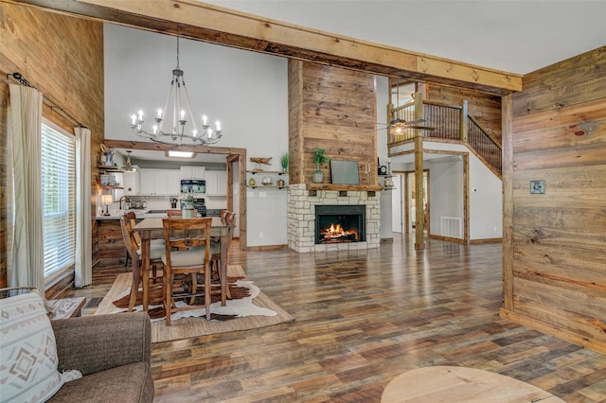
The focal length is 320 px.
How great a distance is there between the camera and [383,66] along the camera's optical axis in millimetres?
2465

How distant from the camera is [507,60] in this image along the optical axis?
2.66 metres

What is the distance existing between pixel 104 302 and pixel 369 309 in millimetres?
2928

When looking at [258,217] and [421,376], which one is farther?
[258,217]

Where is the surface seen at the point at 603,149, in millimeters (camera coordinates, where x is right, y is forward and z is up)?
(2293, 2408, 394)

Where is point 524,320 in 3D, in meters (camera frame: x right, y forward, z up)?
(2.06, 2.94, -1.11)

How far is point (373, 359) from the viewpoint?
2.27 meters

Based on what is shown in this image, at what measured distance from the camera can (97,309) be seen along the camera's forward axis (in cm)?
334

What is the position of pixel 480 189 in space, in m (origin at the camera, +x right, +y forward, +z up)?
(4.62, 8.22, 0.31)

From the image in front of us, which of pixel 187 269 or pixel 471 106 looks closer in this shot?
pixel 187 269

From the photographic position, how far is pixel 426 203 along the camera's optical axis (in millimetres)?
9492

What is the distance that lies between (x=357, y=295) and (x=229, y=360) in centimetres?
190

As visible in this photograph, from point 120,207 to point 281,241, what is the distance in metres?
4.18

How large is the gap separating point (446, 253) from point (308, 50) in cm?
574

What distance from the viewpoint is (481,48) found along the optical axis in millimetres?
2471

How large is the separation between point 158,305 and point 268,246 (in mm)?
3837

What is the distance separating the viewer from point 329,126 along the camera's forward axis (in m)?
7.03

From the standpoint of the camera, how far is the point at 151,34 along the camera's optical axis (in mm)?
6359

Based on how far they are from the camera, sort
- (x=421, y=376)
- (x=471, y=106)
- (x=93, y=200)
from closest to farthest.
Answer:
(x=421, y=376), (x=93, y=200), (x=471, y=106)

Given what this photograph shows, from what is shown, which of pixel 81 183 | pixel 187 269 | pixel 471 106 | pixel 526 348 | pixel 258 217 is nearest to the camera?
pixel 526 348

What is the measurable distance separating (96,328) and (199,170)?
877 cm

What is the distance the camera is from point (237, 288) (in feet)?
13.4

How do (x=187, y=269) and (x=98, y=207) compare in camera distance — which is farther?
(x=98, y=207)
